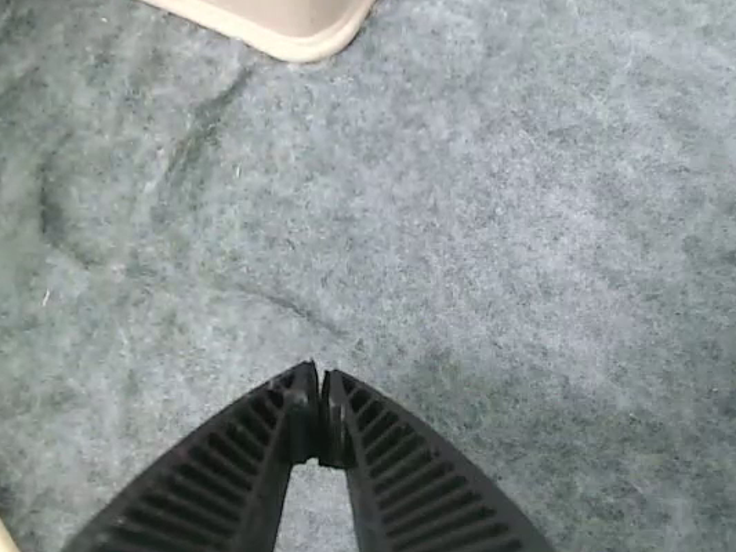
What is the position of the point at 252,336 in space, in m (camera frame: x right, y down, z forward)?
(-0.031, 0.016, 0.165)

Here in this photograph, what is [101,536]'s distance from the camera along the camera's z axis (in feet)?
0.26

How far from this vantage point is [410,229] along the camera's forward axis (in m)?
0.17

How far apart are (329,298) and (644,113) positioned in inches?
4.19

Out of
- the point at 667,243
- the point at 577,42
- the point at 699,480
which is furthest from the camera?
the point at 577,42

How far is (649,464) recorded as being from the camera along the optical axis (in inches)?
5.92

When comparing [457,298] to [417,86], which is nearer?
[457,298]

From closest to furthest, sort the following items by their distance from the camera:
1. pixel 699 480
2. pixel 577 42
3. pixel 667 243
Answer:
pixel 699 480 → pixel 667 243 → pixel 577 42

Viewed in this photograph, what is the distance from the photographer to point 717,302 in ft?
0.54

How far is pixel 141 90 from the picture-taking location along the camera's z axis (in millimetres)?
193

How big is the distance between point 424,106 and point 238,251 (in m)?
0.07

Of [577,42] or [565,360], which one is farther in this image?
[577,42]

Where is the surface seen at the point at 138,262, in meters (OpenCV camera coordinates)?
(-0.064, -0.004, 0.174)

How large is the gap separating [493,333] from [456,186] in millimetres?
44

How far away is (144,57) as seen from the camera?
197mm

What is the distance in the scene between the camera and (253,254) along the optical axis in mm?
174

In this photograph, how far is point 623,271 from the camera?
0.17m

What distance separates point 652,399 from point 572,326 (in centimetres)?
2.6

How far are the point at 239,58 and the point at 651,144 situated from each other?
126 mm

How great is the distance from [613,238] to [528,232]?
2.3 cm

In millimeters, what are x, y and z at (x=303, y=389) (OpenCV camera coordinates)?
(-12, 21, 115)

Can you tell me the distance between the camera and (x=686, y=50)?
0.19m
